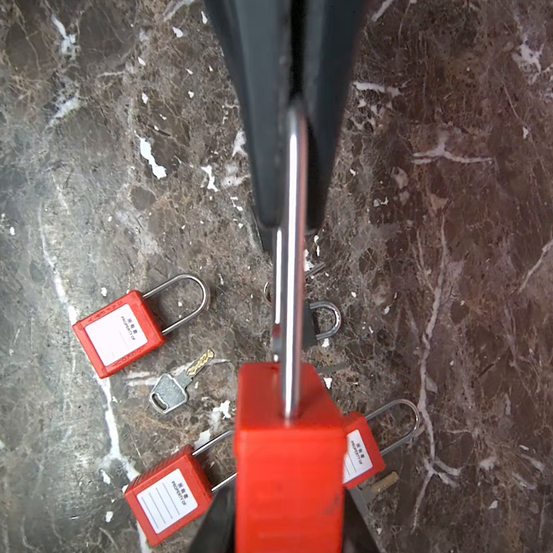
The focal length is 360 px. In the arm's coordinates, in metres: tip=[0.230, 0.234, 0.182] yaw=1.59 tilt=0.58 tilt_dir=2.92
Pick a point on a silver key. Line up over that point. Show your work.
Silver key: at (166, 394)
Where the gripper would land: (274, 504)
Gap right in the image ≈ -0.049 m
Gap up in the image ≈ 0.001 m
Image right, in the arm's axes = (cos(yaw), sin(yaw)) = (cos(1.59), sin(1.59)) = (-0.019, 1.000)
Image up, in the arm's axes = (-sin(yaw), cos(yaw)) = (-1.000, -0.019)
Move = gap right × image right + gap up × image up = -0.049 × (-0.019, 1.000) + 0.001 × (-1.000, -0.019) = (0.000, -0.049) m
Target = tip + move = (0.230, 0.234) + (0.000, -0.049) = (0.230, 0.185) m
Length of the move = √(0.000² + (-0.049)²) = 0.049 m
Lined up already (within 0.02 m)? 0.049 ≥ 0.02, so no
